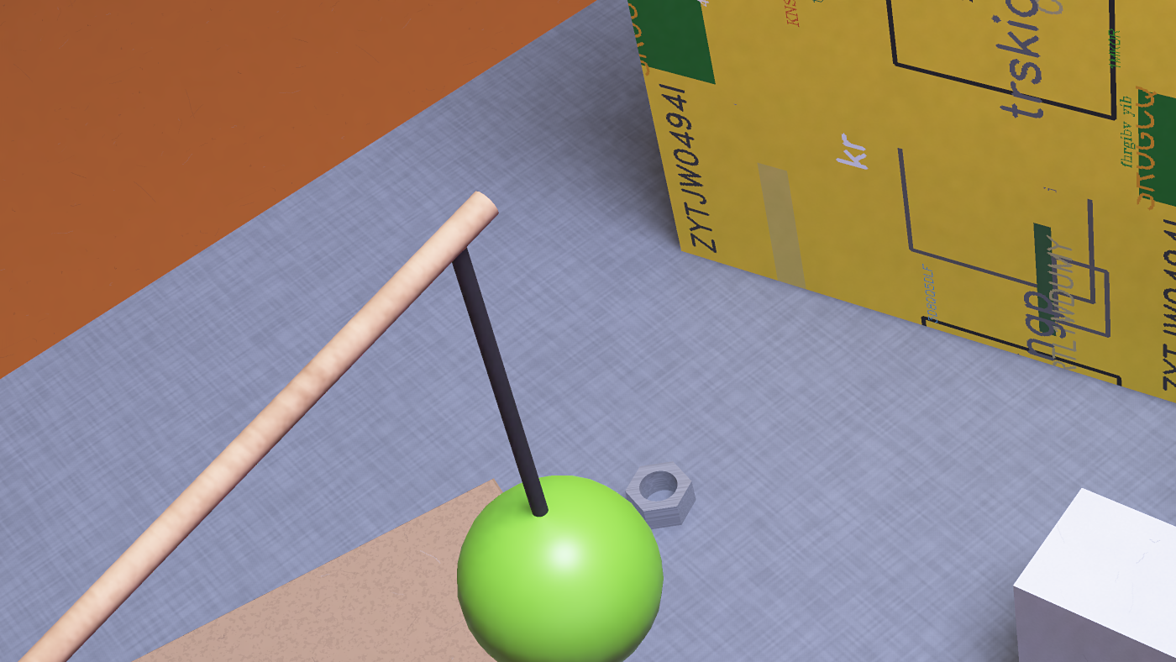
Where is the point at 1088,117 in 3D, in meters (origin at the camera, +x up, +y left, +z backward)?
(0.063, -0.148, -0.676)

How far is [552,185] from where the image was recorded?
0.874 metres

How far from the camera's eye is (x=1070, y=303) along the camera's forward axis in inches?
29.12

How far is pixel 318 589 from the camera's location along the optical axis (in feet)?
2.248

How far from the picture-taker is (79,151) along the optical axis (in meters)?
2.311

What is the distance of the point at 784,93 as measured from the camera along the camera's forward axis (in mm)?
742

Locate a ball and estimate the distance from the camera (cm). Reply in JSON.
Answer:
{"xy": [560, 575], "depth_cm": 42.0}

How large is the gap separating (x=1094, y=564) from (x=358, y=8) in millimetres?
1838

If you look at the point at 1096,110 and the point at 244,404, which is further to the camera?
the point at 244,404

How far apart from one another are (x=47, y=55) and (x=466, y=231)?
7.055 ft

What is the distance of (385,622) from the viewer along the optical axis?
67.2cm

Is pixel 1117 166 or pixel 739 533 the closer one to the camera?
pixel 1117 166

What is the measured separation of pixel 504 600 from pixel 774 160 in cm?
37.1

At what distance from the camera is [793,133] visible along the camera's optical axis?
2.475ft

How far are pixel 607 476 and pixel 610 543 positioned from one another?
0.346 meters

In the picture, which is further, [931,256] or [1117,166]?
[931,256]

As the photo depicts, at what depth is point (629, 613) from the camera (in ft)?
1.397

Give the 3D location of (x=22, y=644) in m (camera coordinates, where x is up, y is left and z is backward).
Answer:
(-0.105, 0.190, -0.767)
